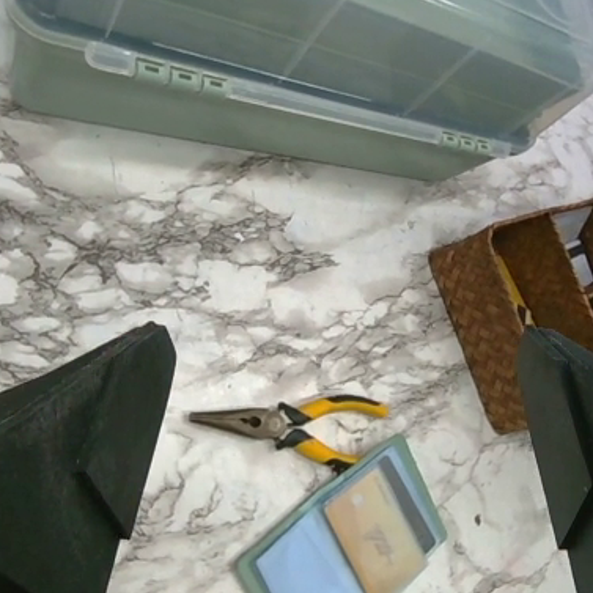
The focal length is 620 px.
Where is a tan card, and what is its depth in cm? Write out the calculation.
Pixel: (368, 523)
Opposite edges: (350, 488), (402, 588)
Size in the image = √((402 − 350)² + (588 − 488)²) = 113 px
Physical size ≈ 8.8 cm
Depth = focal length × physical size / size in the image = 620 × 8.8 / 113 = 48.3 cm
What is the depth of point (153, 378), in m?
0.137
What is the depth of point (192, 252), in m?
0.461
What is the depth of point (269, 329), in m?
0.479
